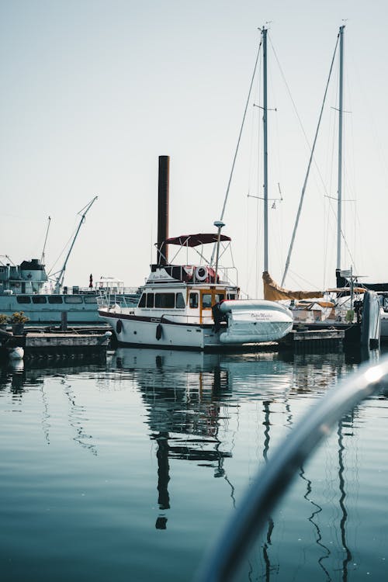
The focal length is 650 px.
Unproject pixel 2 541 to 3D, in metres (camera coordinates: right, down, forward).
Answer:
(-2.03, 2.66, 6.91)

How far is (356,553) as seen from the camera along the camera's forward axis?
6.59 m

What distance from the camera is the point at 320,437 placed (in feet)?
4.40

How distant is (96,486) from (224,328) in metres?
25.1

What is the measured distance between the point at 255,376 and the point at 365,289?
25.5 metres

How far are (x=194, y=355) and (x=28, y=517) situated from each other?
24.4 m

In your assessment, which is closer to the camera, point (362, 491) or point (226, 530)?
point (226, 530)

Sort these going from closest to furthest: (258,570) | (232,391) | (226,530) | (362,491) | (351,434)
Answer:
(226,530) → (258,570) → (362,491) → (351,434) → (232,391)

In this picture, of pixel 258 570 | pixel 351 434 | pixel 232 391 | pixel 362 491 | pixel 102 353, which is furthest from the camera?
pixel 102 353

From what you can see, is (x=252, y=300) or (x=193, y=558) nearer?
(x=193, y=558)

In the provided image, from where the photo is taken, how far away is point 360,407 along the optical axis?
16.7 m

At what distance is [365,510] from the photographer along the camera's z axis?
7.90 m

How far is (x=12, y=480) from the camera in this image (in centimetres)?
923

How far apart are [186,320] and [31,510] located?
2735 cm

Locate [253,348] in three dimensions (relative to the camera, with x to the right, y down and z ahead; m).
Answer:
(3.22, 3.09, 35.22)

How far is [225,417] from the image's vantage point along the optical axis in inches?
577

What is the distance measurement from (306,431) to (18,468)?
30.8ft

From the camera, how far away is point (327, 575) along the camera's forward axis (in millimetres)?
6129

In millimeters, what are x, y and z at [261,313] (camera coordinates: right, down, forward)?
(3513, 1157, 34000)

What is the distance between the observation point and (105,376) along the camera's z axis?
76.8 ft

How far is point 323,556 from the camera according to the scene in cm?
661

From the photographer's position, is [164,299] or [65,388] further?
[164,299]

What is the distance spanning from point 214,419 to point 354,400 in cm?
1335
